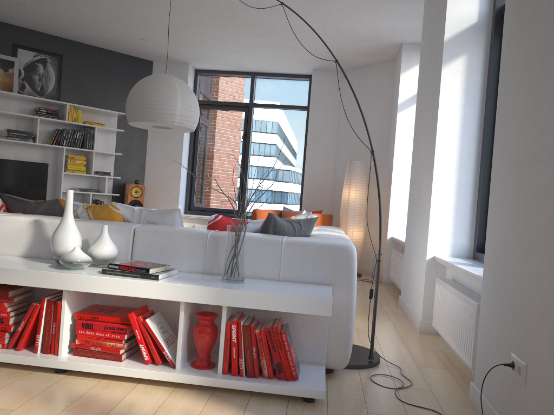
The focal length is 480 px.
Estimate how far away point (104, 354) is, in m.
2.45
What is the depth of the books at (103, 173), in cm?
701.7
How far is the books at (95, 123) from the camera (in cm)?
693.3
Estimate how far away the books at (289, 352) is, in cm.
235.6
